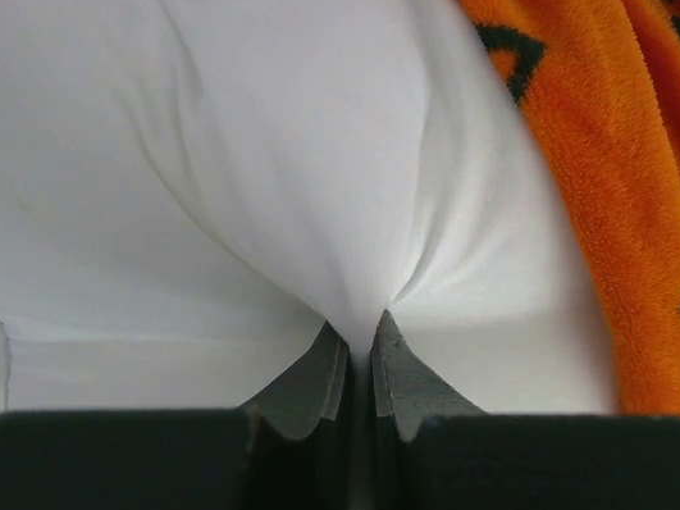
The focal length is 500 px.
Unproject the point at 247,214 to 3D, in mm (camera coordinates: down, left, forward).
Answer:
(-11, 26, 138)

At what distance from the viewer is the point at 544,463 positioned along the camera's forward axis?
3.1 cm

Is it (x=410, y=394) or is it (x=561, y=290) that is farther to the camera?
(x=561, y=290)

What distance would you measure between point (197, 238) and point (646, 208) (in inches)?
4.81

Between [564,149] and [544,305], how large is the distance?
43mm

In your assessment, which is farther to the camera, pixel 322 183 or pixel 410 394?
pixel 322 183

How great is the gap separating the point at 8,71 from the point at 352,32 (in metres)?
0.096

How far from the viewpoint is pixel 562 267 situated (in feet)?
0.449

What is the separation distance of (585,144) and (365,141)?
58 mm

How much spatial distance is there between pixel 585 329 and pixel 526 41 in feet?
0.264

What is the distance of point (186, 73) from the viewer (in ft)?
0.463

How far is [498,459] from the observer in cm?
3.2

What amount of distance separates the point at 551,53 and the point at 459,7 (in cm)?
2.8

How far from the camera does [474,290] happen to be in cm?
13.9

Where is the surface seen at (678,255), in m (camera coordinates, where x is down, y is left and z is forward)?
(0.000, -0.087, 0.126)

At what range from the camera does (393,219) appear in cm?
13.4

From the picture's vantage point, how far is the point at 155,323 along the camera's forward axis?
0.152m

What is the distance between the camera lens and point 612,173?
128 mm

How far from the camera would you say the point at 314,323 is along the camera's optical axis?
14.6cm

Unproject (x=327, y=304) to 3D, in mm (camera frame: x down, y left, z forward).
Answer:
(13, 4, 136)
